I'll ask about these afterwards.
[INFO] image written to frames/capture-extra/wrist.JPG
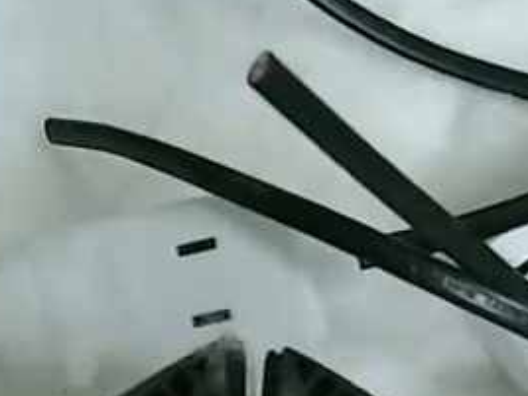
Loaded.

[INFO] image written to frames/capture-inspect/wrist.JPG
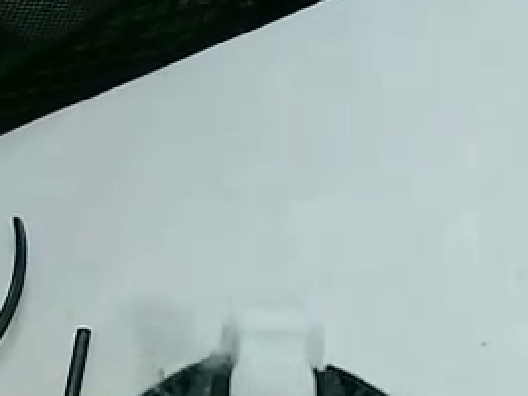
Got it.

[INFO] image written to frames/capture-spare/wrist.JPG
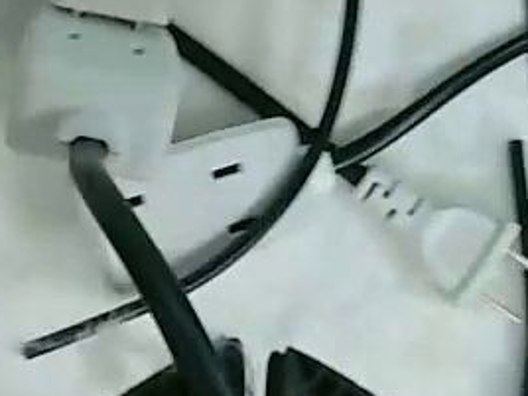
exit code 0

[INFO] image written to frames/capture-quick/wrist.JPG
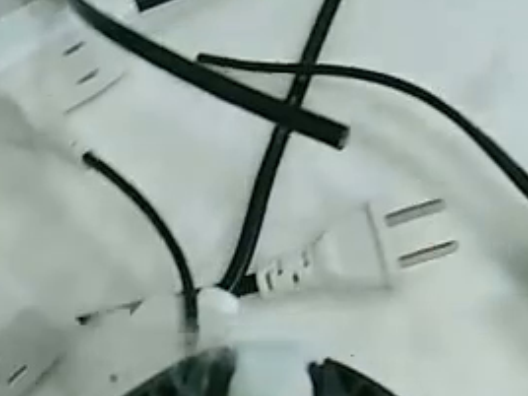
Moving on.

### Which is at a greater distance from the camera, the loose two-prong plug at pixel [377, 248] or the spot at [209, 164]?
The spot at [209, 164].

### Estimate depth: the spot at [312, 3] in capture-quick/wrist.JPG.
29.6 centimetres.

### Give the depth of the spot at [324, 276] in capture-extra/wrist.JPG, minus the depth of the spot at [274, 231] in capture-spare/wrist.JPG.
-3.4 centimetres.

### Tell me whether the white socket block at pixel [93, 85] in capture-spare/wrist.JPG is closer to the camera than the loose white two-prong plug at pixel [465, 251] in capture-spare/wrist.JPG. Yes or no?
Yes.

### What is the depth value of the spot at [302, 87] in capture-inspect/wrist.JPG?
39.4 centimetres.

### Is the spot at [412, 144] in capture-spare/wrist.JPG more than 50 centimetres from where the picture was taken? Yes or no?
No.

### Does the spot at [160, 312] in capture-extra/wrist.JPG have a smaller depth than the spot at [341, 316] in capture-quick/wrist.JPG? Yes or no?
Yes.

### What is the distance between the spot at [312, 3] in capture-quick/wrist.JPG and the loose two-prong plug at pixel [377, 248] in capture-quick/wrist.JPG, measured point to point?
10.4 centimetres.

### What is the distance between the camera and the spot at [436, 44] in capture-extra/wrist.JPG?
17.7 centimetres.

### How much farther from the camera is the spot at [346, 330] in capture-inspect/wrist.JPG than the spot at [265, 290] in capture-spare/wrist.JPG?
9.2 centimetres.

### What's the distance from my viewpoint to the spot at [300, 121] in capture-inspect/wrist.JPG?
38.0 centimetres.

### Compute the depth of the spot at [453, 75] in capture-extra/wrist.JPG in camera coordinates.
17.3 centimetres.

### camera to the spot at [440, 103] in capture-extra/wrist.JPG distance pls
17.3 centimetres.

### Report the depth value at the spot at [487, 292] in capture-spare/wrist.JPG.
22.1 centimetres.

